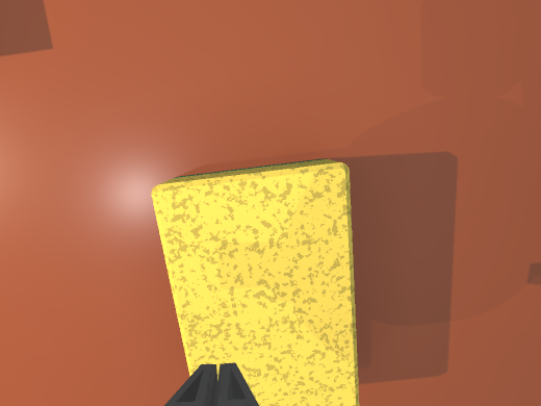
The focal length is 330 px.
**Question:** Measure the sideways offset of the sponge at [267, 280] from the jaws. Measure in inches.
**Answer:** Just about 0.6 in right.

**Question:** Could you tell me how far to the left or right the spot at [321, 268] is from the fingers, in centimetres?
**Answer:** 3.6 cm right to line up with the spot at [321, 268].

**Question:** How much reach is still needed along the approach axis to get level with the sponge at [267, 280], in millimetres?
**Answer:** Estimated 44 mm.

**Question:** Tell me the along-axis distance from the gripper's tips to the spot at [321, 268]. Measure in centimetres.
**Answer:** Approx. 4.4 cm.

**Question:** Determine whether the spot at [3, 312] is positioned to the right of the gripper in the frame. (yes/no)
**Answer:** no

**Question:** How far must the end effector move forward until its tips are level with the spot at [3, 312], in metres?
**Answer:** 0.080 m.

